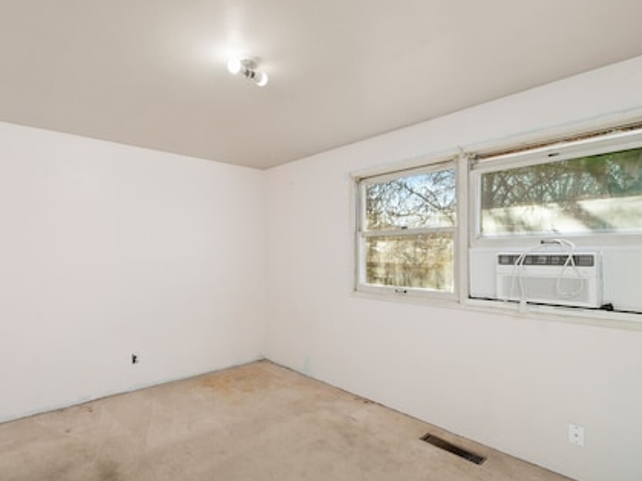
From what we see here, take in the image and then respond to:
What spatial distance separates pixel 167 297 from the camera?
351 centimetres

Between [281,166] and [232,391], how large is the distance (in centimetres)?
252

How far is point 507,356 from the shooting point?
8.68 ft

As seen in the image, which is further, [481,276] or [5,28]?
[481,276]

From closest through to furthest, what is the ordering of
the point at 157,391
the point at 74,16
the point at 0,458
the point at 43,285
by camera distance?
the point at 74,16
the point at 0,458
the point at 43,285
the point at 157,391

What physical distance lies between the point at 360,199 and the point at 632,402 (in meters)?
2.27

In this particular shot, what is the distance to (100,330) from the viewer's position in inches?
118

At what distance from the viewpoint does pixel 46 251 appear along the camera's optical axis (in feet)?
8.87

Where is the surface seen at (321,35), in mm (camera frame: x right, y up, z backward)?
(-26, 980, -1848)

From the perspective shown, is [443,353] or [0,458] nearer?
[0,458]

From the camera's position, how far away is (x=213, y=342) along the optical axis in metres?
3.90

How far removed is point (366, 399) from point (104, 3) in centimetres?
335

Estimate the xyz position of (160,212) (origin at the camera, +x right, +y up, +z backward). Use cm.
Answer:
(-165, 28, -349)

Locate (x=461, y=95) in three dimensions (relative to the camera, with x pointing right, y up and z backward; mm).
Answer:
(884, 944, -2678)

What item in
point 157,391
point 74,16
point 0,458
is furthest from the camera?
point 157,391

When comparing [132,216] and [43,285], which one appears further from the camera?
[132,216]

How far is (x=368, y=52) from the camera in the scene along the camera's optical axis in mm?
2039

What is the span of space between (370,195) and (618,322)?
1.97 metres

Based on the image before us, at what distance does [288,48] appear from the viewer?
1.92 meters

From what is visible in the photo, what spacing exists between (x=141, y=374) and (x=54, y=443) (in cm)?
107

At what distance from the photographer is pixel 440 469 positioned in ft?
7.70

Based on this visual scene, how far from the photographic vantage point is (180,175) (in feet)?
12.0

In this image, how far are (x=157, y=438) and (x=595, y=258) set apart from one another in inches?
118
